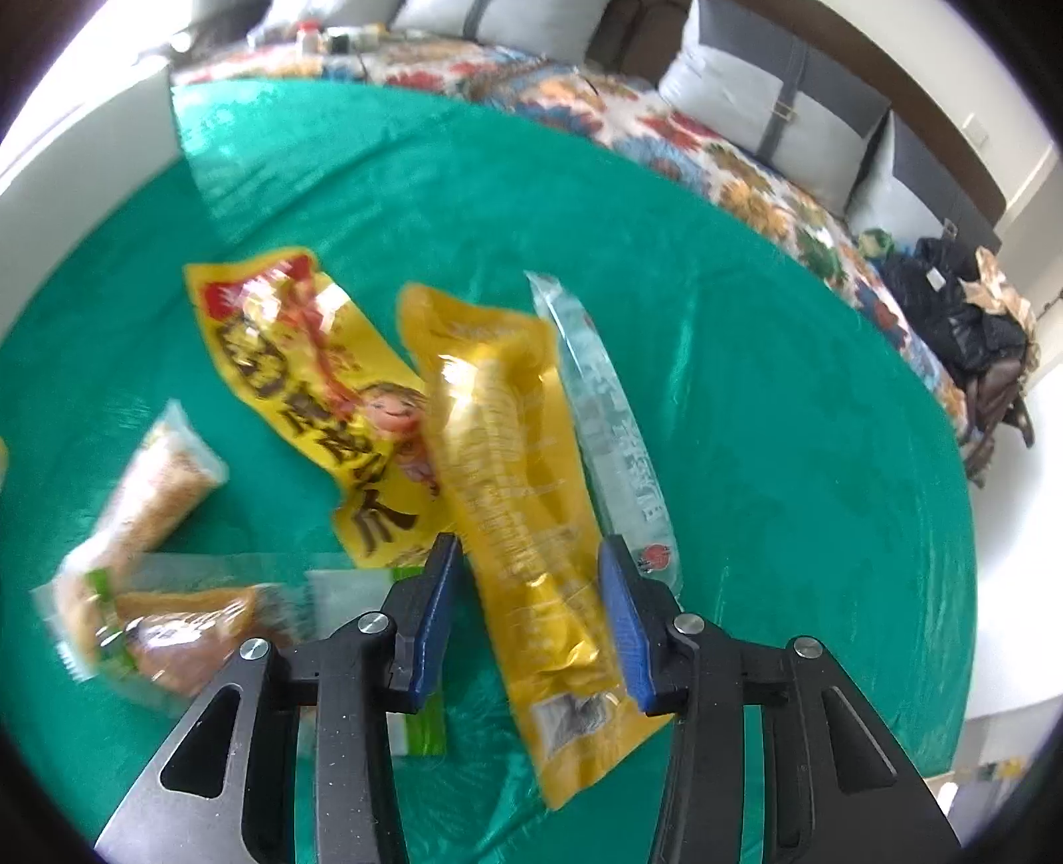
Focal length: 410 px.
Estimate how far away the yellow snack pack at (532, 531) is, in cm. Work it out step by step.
Actual size ≈ 3.8 cm
Edges: (466, 551), (593, 513)
Size in pixels = √((593 - 466)² + (551 - 513)²) = 133 px
Depth = focal length · actual size / size in pixels = 410 · 3.8 / 133 = 11.7 cm
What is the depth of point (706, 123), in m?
0.659
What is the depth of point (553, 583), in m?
0.106
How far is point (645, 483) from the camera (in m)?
0.134
